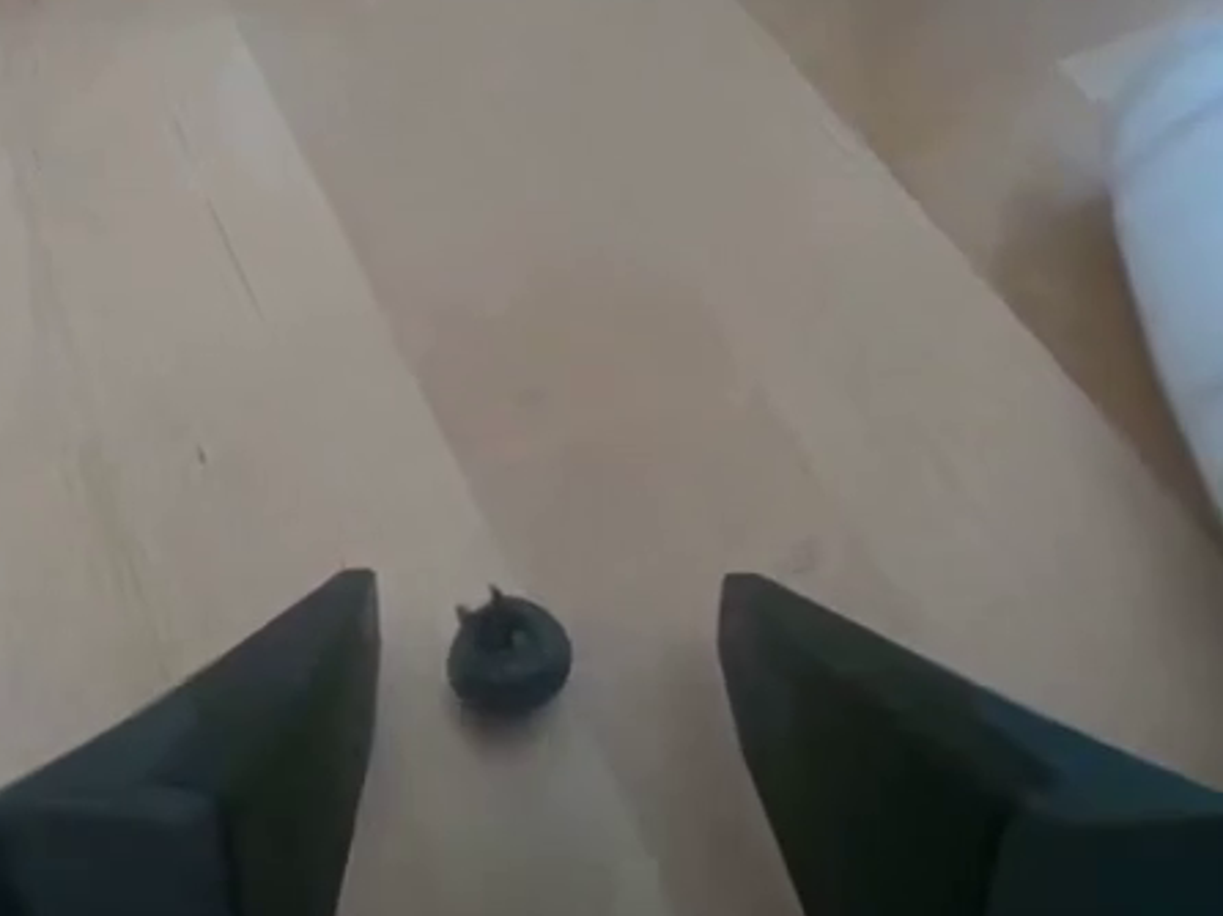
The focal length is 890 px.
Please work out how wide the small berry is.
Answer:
0.6 inches
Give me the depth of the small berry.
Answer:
4.4 inches
